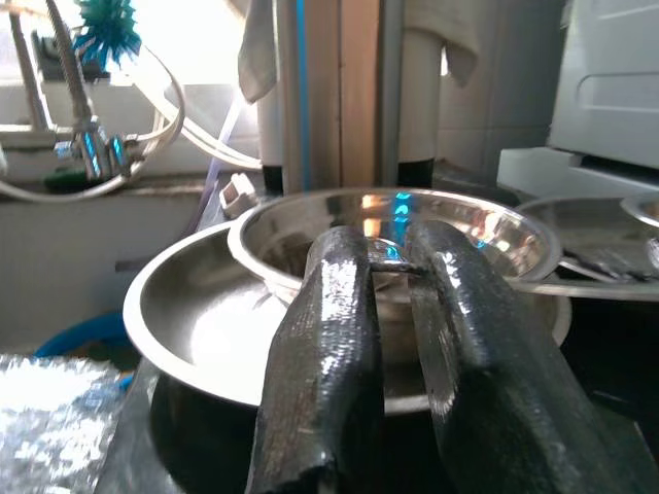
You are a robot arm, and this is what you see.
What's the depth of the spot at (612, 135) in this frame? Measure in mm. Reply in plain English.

The spot at (612, 135) sits about 391 millimetres away.

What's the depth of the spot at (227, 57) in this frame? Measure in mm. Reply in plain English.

The spot at (227, 57) sits about 523 millimetres away.

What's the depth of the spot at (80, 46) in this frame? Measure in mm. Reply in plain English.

The spot at (80, 46) sits about 369 millimetres away.

